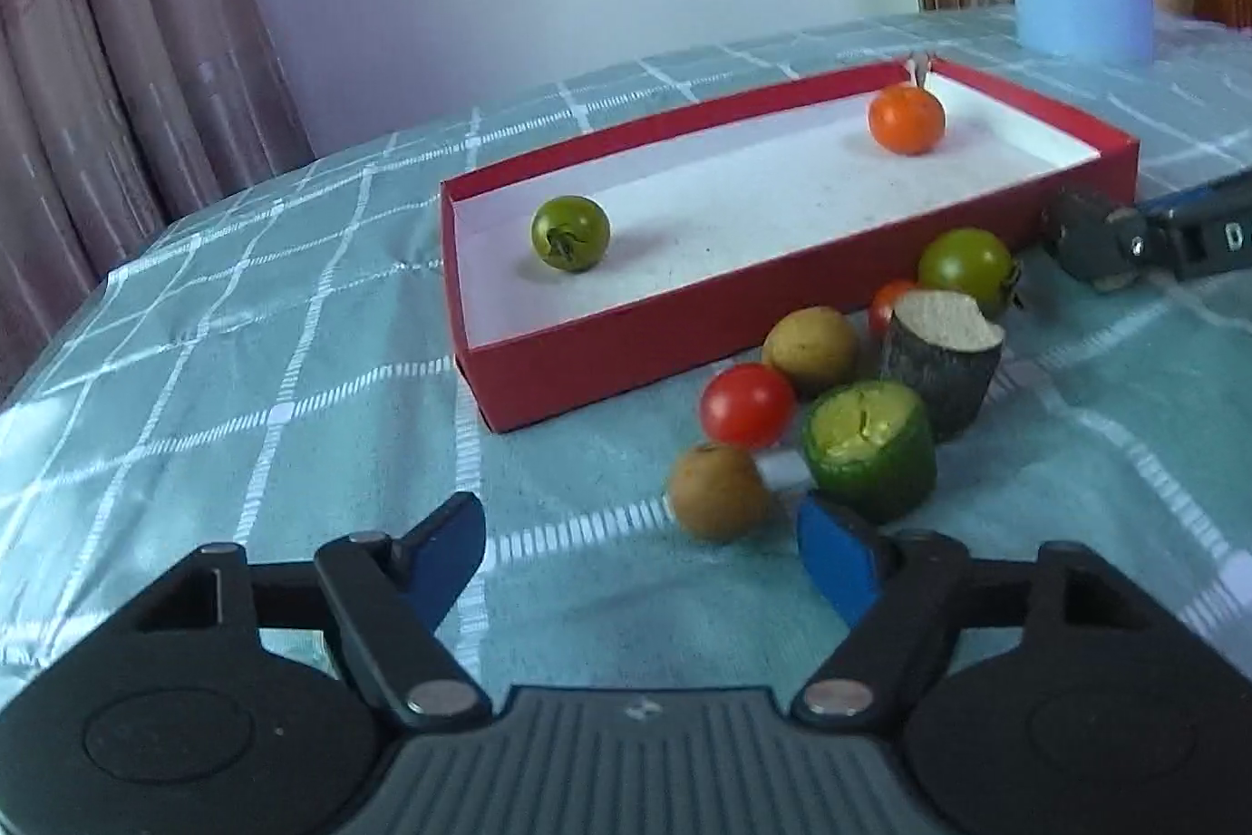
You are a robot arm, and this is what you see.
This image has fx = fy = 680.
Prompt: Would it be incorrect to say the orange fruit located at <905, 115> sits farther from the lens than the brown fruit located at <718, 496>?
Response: no

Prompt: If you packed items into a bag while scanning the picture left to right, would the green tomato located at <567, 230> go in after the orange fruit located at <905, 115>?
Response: no

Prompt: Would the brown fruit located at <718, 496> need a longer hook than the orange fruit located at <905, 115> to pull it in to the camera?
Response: no

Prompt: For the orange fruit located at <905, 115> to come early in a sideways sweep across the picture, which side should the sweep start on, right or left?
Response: right

